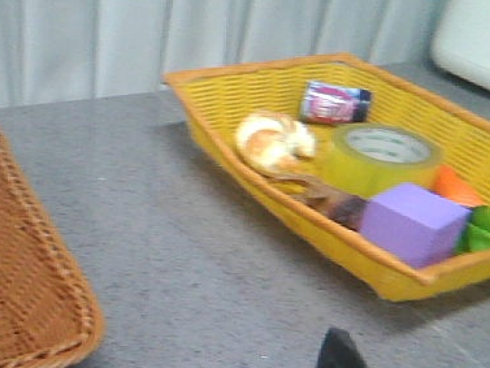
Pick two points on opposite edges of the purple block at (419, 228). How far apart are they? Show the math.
Actual size ≈ 7.9 cm
Edges: (367, 204), (454, 244)
Size in the image = √((454 − 367)² + (244 − 204)²) = 96 px
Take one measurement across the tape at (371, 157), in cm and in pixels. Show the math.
Actual size ≈ 10.4 cm
Edges: (328, 144), (433, 179)
Size in the image = √((433 − 328)² + (179 − 144)²) = 111 px
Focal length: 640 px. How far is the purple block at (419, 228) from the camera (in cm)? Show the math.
Distance = focal length × actual size / size in the image = 640 × 7.9 / 96 = 52.7 cm
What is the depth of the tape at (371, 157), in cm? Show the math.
Distance = focal length × actual size / size in the image = 640 × 10.4 / 111 = 60.0 cm
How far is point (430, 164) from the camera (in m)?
0.613
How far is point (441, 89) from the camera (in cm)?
95.7
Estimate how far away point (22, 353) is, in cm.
42.8
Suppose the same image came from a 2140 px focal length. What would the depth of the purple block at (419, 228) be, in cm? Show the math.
Distance = focal length × actual size / size in the image = 2140 × 7.9 / 96 = 176.1 cm
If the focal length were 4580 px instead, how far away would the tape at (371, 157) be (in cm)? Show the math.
Distance = focal length × actual size / size in the image = 4580 × 10.4 / 111 = 429.1 cm
